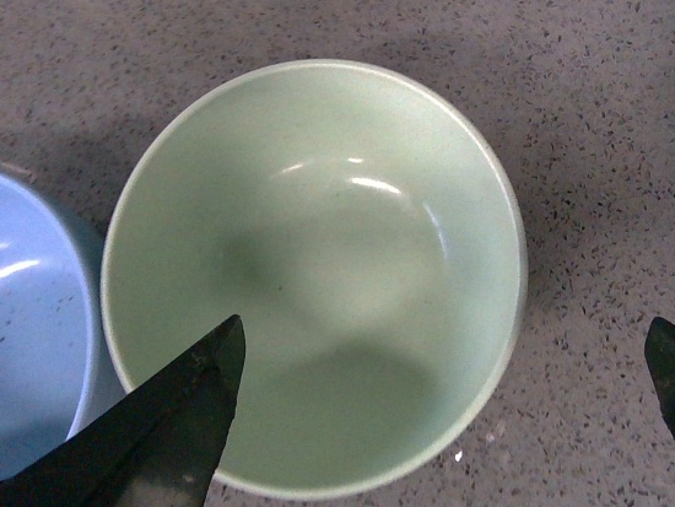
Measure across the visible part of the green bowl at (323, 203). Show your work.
Real span ≈ 12.2 cm
Edge pixels: (166, 128), (469, 423)
Span in pixels = sqrt((469 - 166)^2 + (423 - 128)^2) = 423 px
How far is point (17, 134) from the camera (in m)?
0.22
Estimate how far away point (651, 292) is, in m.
0.18
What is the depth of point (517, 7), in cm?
20.6
